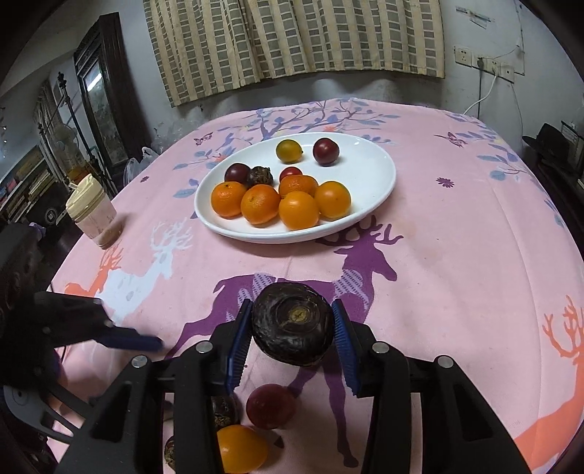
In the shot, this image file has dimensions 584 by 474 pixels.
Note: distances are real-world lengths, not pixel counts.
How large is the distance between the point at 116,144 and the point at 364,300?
6.166 ft

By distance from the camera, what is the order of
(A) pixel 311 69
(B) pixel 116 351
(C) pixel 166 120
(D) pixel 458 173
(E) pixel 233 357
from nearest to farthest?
(E) pixel 233 357 < (B) pixel 116 351 < (D) pixel 458 173 < (A) pixel 311 69 < (C) pixel 166 120

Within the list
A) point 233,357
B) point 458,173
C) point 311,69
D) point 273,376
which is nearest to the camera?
point 233,357

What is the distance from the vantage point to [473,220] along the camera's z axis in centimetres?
19.2

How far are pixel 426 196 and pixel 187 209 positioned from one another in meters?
0.334

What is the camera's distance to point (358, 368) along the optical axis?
71mm

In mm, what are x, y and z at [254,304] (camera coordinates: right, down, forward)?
(-20, 29, 112)

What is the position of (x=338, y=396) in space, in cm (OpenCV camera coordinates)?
(3.0, 9.9, 12.5)

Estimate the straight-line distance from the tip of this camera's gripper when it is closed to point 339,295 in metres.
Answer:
0.060

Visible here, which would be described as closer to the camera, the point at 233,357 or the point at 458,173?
the point at 233,357

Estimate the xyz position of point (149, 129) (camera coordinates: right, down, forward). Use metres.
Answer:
(-1.075, -0.894, 1.254)

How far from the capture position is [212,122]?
62.9cm

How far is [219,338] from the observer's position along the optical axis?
0.085 metres

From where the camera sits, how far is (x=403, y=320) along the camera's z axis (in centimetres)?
14.9

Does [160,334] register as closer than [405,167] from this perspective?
Yes

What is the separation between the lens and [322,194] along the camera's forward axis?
21.3 centimetres

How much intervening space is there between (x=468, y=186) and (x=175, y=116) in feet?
5.163

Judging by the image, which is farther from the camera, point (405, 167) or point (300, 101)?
point (300, 101)

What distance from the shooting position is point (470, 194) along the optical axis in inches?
8.62

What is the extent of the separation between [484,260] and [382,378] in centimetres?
18.5

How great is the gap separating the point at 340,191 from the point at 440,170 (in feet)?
0.633

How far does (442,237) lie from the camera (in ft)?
0.625

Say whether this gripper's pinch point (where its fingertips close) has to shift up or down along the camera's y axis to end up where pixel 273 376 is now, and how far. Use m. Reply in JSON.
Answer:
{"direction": "down", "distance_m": 0.056}

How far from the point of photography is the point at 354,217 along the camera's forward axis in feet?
0.605

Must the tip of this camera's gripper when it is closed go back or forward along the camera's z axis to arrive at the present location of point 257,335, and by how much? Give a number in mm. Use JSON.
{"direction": "back", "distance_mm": 25}

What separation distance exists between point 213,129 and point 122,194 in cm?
31.8

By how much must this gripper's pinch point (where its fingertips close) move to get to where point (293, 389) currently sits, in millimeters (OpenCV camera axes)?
(-1, 62, 5)
